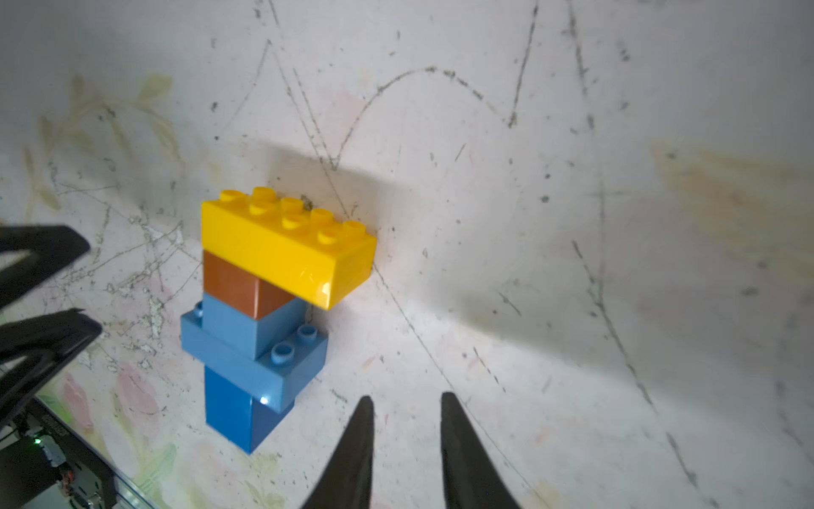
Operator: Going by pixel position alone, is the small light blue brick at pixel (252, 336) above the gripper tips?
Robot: Yes.
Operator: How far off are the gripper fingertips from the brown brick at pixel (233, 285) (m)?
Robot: Estimated at 0.084m.
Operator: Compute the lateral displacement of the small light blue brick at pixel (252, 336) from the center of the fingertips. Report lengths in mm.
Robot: Roughly 65mm left.
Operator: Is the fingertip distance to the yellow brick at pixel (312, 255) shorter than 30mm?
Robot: no
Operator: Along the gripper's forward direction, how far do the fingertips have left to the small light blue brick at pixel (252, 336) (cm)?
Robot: Still 3.0cm.
